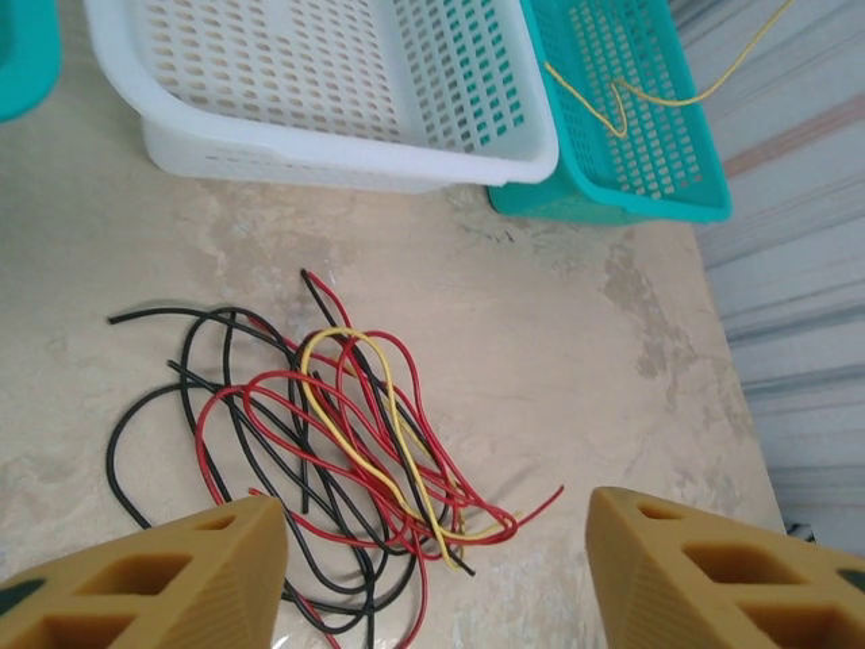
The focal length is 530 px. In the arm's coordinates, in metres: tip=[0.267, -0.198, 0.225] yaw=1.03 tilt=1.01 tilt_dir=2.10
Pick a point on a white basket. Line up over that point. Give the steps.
White basket: pixel (398, 95)
Where the gripper would land: (164, 522)
Offset right in the image ≈ 0.109 m
Offset up in the image ≈ 0.314 m
Image right, in the arm's axes = (cos(yaw), sin(yaw)) = (cos(1.03), sin(1.03)) = (0.515, 0.857)
Image up, in the arm's axes = (-sin(yaw), cos(yaw)) = (-0.857, 0.515)
Move = offset right · image right + offset up · image up = 0.109 · (0.515, 0.857) + 0.314 · (-0.857, 0.515) = (-0.213, 0.255) m
New position = tip + move = (0.267, -0.198) + (-0.213, 0.255) = (0.054, 0.057) m
Distance to move = √((-0.213)² + 0.255²) = 0.332 m
Lined up already (within 0.02 m)? 0.332 ≥ 0.02, so no
